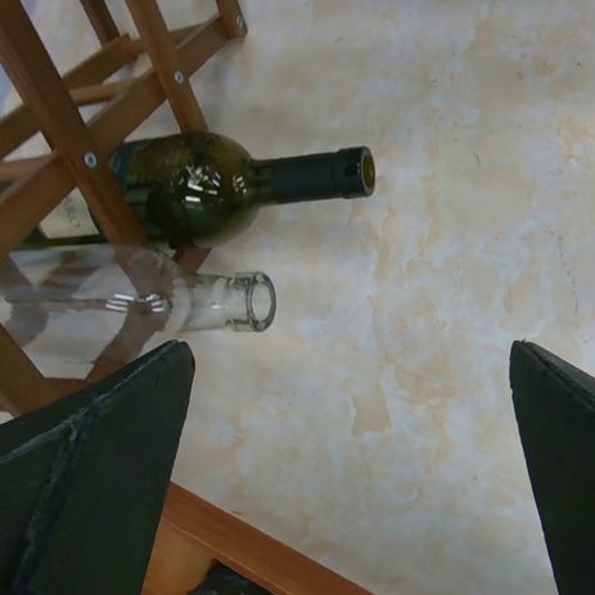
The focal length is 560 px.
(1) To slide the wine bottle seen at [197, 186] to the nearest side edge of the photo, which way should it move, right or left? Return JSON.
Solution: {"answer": "left"}
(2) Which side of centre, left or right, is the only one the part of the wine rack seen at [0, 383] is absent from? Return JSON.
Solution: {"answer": "right"}
